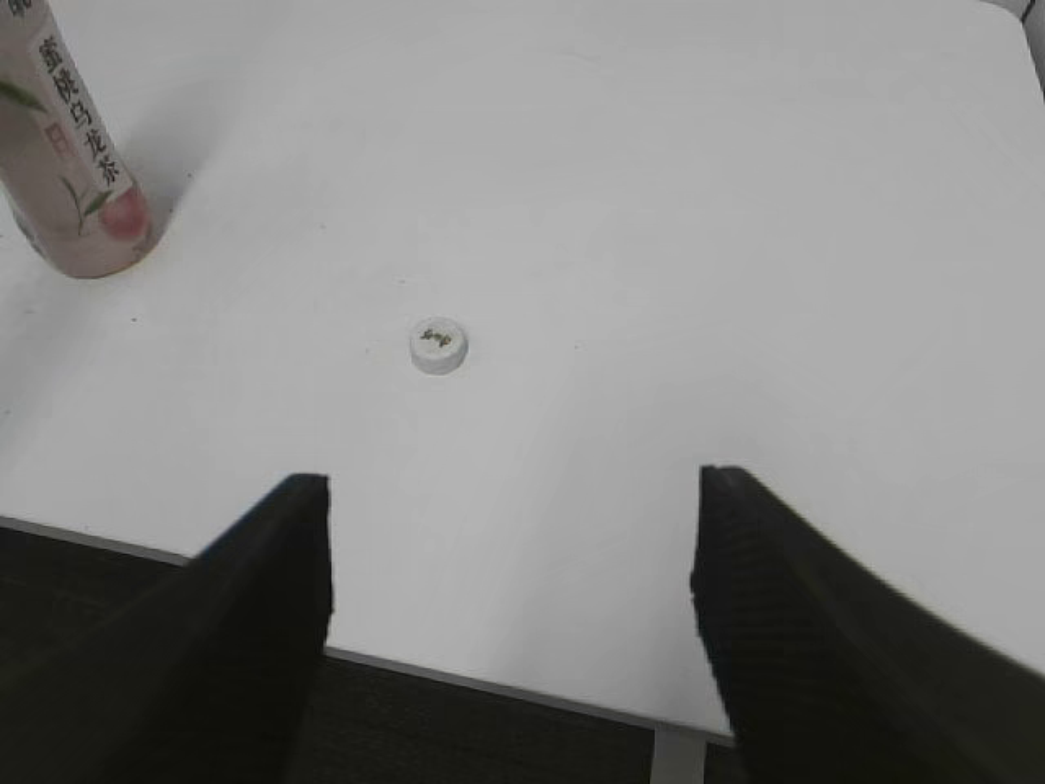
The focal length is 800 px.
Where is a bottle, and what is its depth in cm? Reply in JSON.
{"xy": [77, 203], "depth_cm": 41.3}
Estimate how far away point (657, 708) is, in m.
0.321
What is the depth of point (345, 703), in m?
1.070
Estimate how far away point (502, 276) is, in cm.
45.5
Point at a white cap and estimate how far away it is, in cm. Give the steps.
Location: (436, 338)
Opposite edges: (410, 346), (467, 346)
Size in the image = 467 - 410 = 57 px
Physical size ~ 2.9 cm
Depth = focal length * physical size / size in the image = 800 * 2.9 / 57 = 40.7 cm
